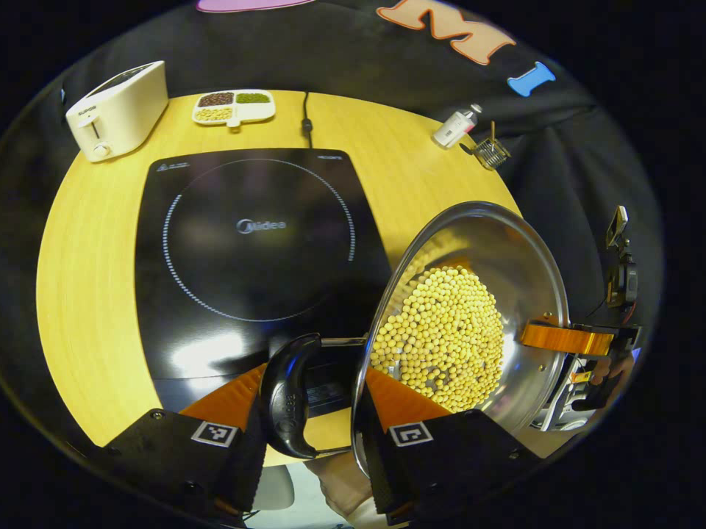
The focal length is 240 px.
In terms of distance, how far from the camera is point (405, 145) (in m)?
0.370

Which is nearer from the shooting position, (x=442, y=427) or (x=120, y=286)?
(x=442, y=427)

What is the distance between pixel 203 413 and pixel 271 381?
0.122 ft

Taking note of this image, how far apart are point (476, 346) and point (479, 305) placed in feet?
0.154

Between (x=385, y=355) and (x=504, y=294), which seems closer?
(x=385, y=355)

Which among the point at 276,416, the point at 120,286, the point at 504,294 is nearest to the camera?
the point at 276,416

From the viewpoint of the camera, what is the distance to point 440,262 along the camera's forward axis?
0.196 m

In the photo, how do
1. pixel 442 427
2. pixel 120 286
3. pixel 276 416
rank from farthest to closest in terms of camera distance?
pixel 120 286, pixel 276 416, pixel 442 427

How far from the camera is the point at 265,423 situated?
78mm

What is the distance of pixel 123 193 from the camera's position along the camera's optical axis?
0.530ft

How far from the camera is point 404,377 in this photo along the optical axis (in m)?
0.164

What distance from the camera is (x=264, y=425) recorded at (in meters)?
0.077

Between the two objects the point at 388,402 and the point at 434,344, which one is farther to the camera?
the point at 434,344

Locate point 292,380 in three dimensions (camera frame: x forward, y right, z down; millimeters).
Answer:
(95, -26, 62)

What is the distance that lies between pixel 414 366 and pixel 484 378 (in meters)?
0.094

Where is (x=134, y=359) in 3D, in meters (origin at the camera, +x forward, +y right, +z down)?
(0.131, -0.200, 0.104)

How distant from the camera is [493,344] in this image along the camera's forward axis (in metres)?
0.202

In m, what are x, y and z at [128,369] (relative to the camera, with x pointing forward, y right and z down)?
(0.123, -0.209, 0.118)

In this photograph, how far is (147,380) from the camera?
129 mm

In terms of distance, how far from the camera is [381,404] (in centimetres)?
8.4

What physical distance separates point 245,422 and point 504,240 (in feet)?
0.782

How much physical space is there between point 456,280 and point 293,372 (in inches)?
6.69

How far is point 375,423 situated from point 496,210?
17.9 centimetres
